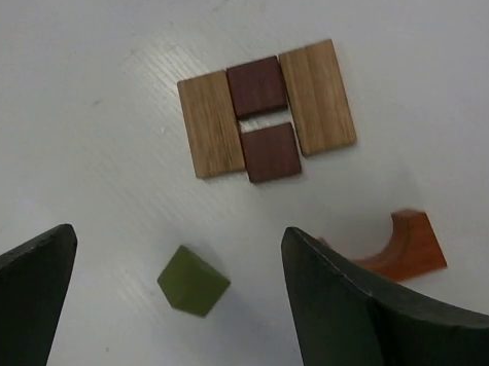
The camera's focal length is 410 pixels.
Where along the depth axis is the reddish-orange arch, counting from the camera? Answer in a sentence. Answer: Measured from the camera, the reddish-orange arch is 0.206 meters away.
I'm curious how wide the olive green block is. Answer in a sentence. Answer: Side to side, the width of the olive green block is about 0.037 meters.
what is distance of the olive green block to the camera
Answer in a sentence. Answer: The olive green block appears at a camera distance of 0.238 meters.
